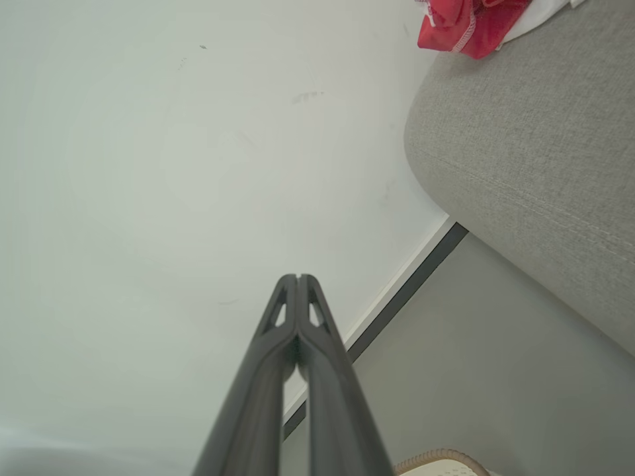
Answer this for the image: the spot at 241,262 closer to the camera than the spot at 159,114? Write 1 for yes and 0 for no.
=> 0
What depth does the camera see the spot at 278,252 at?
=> 63.6 cm.
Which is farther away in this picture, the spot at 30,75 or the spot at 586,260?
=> The spot at 30,75.
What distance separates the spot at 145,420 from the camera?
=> 77.6 cm.
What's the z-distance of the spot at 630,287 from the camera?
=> 17.4 cm.
